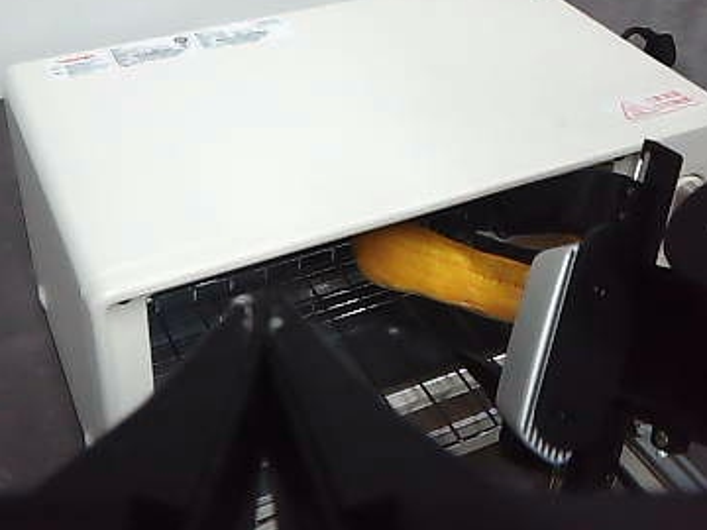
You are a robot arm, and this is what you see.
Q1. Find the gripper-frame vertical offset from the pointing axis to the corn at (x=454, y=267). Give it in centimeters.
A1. Go 13.5 centimeters down.

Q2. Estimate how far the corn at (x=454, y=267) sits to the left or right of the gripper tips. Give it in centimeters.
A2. 9.1 centimeters to the right, roughly.

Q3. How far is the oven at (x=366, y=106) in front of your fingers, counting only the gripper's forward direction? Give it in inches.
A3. 13.8 inches more.

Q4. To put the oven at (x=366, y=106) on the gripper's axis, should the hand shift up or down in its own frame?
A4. It's down in the gripper's frame.

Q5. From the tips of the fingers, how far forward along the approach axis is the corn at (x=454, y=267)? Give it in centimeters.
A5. About 27.6 centimeters, forward only.

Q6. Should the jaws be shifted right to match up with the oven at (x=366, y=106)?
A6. yep

